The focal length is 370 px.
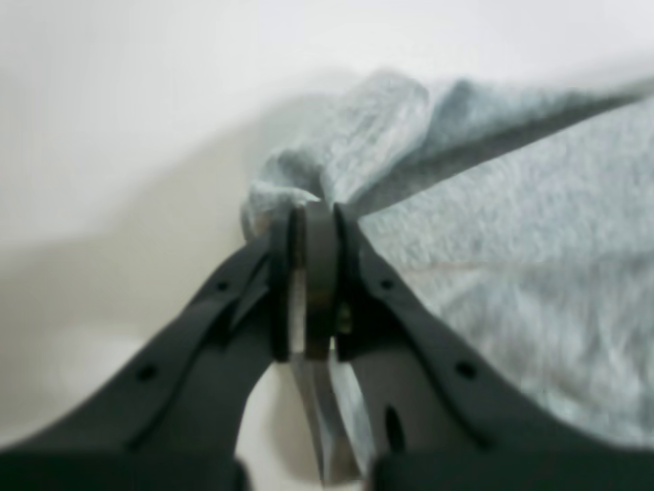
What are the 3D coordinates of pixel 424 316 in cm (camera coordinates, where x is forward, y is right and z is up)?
(7.6, 2.0, -1.4)

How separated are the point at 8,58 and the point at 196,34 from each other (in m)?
0.09

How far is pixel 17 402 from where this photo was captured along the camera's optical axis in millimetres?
192

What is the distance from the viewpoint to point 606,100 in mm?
177

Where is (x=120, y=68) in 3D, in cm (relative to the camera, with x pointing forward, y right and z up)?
(17.2, -9.8, 8.4)

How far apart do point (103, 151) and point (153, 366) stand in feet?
0.51

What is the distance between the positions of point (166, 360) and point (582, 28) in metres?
0.22

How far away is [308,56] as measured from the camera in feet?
0.56

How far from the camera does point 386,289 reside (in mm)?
84

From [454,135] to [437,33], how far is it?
0.05 metres

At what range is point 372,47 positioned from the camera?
171 mm

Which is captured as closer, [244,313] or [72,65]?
[244,313]

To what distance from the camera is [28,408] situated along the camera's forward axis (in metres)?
0.19

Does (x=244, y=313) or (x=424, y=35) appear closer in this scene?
(x=244, y=313)

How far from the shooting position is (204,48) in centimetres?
17.0

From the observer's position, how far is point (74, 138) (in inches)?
6.90
